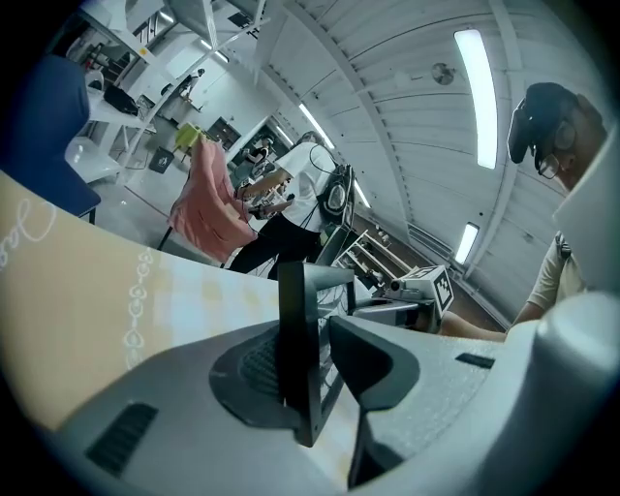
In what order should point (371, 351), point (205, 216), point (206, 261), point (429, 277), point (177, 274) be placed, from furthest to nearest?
point (206, 261) > point (205, 216) > point (429, 277) > point (177, 274) > point (371, 351)

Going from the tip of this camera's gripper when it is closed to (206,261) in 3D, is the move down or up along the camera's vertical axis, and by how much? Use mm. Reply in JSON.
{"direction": "down", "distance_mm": 89}

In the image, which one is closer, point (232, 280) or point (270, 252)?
point (232, 280)

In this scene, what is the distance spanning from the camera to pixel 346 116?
7.807 ft

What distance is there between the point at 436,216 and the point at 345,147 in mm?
2838

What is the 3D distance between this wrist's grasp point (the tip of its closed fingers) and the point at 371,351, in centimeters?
5.0

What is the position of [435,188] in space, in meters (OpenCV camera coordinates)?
(2.254, -1.050, 2.093)

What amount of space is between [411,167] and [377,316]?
3.128 m

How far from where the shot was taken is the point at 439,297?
0.170 metres

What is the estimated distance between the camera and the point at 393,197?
138.89 inches

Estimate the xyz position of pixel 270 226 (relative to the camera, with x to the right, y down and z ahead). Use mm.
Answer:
(-293, -143, 1026)

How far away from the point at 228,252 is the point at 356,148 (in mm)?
3680

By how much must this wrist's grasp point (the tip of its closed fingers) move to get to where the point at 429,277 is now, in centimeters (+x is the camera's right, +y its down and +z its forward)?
(17.0, -0.6, 7.3)

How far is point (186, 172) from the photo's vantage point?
80.64 inches

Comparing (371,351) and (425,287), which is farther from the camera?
(425,287)

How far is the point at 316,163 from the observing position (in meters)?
0.912

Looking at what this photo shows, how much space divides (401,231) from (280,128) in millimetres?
5474

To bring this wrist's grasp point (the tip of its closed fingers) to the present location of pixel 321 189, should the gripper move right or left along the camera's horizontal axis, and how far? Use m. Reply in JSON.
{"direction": "right", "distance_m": 0.060}

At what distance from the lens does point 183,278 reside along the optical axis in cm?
15.7

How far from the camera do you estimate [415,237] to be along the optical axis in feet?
11.683

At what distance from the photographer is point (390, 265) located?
4002 mm

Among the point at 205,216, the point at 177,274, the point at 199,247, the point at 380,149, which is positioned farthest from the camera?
the point at 380,149

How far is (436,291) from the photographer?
0.565 feet

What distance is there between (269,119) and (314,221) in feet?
17.960

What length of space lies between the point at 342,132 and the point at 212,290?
4.023 metres

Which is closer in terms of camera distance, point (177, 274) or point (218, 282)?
point (177, 274)

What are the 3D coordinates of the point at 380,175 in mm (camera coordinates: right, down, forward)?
(1733, -1774, 3294)
